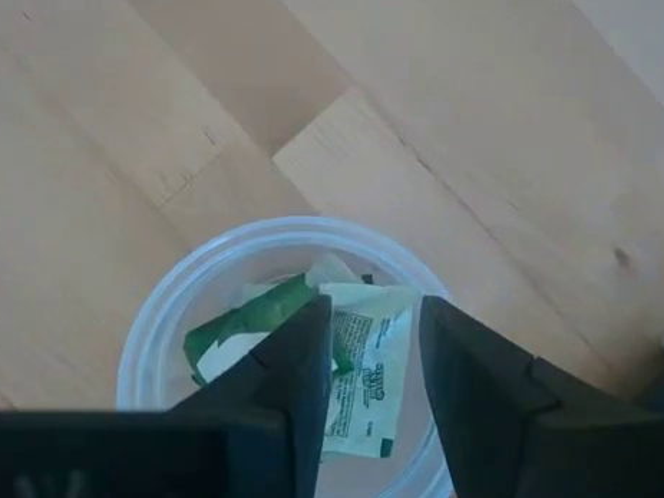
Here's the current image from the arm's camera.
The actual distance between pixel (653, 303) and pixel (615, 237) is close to 32 millimeters.
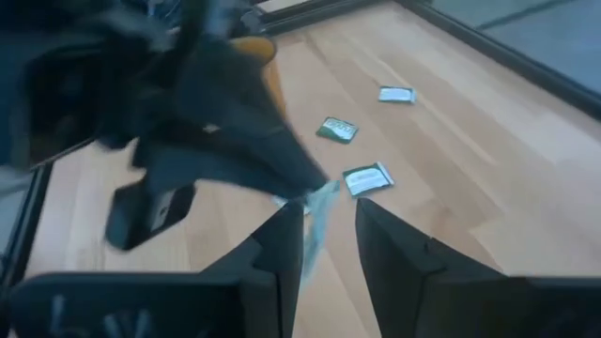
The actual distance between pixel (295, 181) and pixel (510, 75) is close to 484 millimeters.
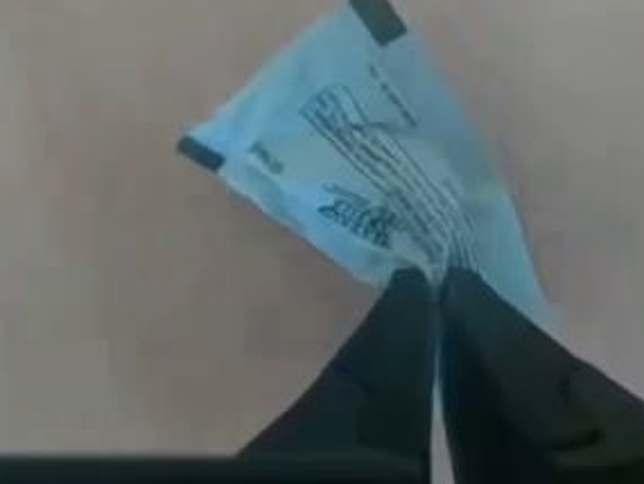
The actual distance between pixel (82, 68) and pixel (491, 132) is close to 63 millimeters.
